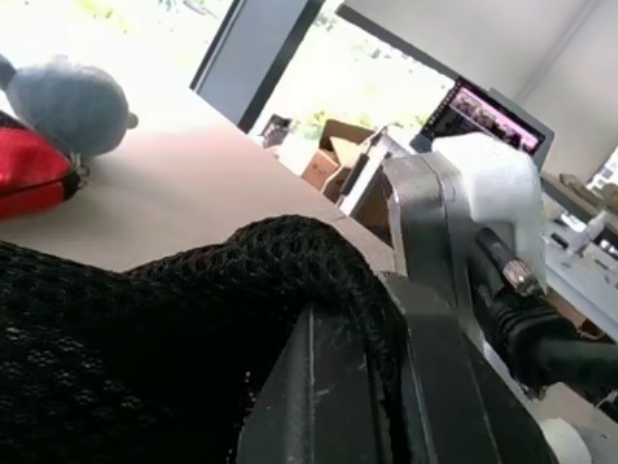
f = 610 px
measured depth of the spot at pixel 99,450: 8.6cm.
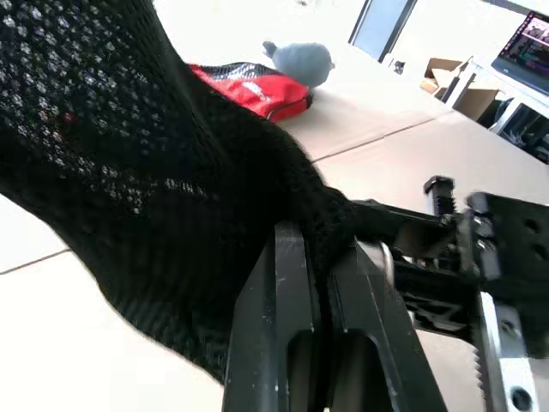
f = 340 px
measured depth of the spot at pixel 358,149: 38.6cm.
